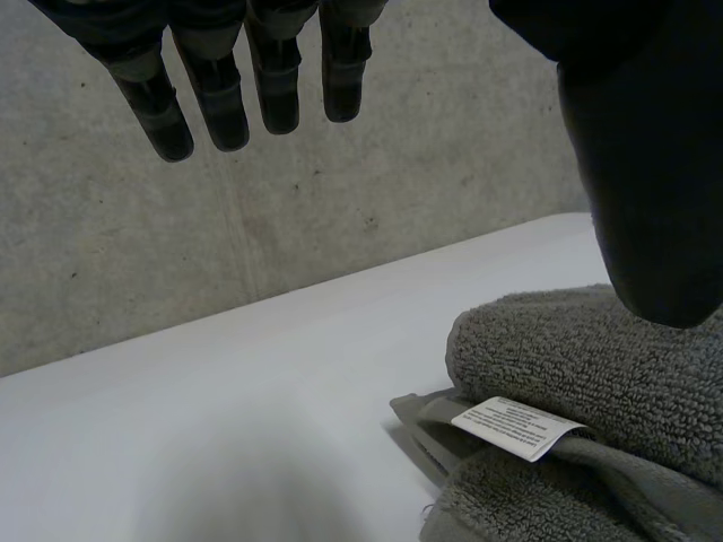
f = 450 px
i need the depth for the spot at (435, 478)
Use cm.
25.7

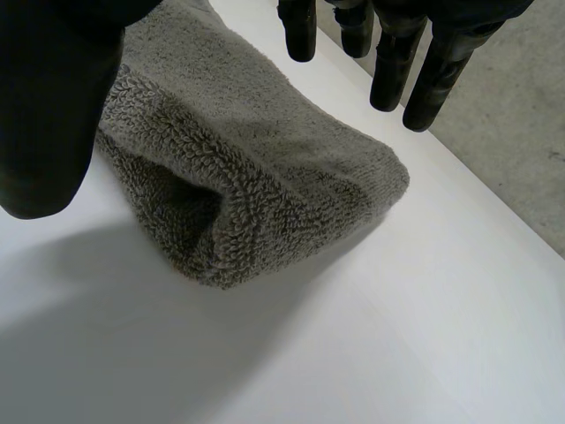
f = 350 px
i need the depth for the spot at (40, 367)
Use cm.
14.8

